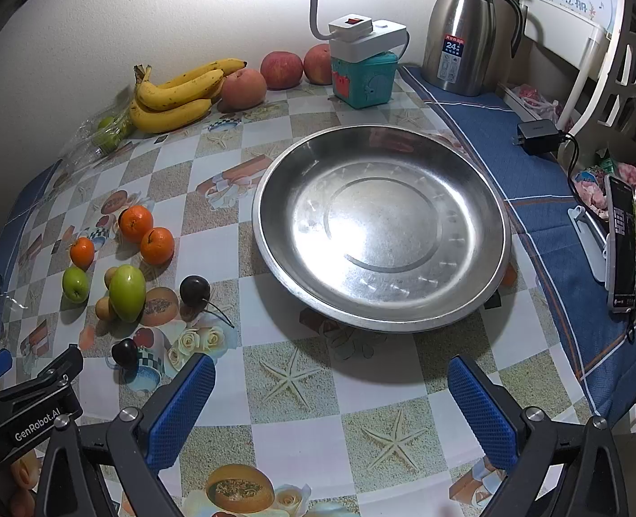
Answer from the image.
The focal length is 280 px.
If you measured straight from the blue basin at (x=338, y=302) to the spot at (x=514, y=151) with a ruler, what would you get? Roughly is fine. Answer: I can't tell, because I don't see any blue basin.
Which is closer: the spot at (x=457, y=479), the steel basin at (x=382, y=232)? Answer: the spot at (x=457, y=479)
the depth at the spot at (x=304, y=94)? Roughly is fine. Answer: 40 centimeters
